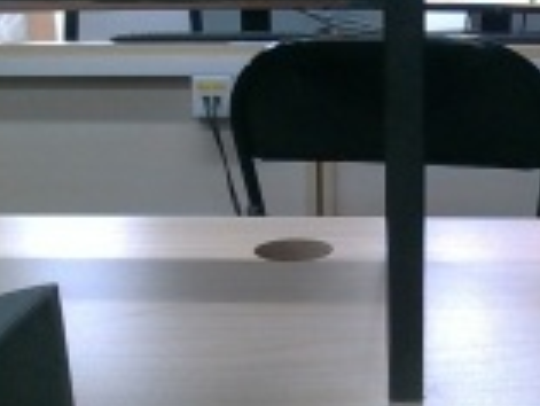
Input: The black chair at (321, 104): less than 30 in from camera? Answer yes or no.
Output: no
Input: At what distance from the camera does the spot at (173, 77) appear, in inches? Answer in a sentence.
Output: Along the camera's viewing axis, the spot at (173, 77) is 62.1 in out.
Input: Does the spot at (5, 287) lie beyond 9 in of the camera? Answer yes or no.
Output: yes
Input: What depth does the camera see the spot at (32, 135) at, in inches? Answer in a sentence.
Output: The range from the camera to the spot at (32, 135) is 63.3 in.
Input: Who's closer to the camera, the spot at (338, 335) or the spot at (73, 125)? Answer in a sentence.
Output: Weighing the spot at (338, 335) against the spot at (73, 125) for camera distance, the nearer is the spot at (338, 335).
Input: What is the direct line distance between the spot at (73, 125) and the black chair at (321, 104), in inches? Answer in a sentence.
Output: The segment joining the spot at (73, 125) and the black chair at (321, 104) has a length of 30.3 in.
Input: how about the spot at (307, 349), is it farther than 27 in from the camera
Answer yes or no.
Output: no
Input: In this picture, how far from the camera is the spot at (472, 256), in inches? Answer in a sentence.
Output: The camera sees the spot at (472, 256) at a depth of 18.5 in.
